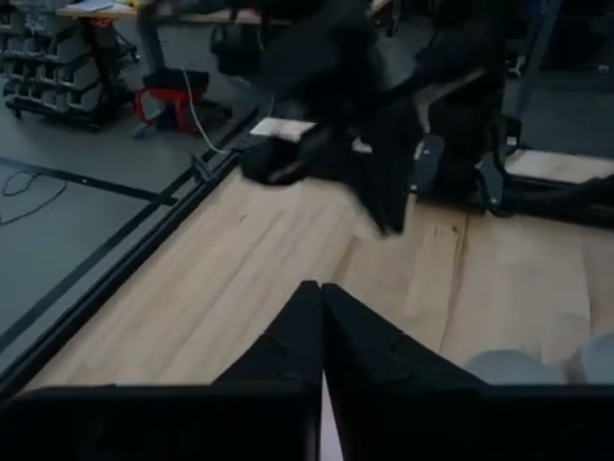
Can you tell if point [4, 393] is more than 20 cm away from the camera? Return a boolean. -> True
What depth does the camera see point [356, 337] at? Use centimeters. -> Point [356, 337] sits about 7 cm away.
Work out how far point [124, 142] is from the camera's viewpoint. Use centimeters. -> Maybe 279 cm.
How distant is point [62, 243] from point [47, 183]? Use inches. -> Looks like 27 in.
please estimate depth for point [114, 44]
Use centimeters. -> Maybe 295 cm.
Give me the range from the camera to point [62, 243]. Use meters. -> It's 1.96 m away.
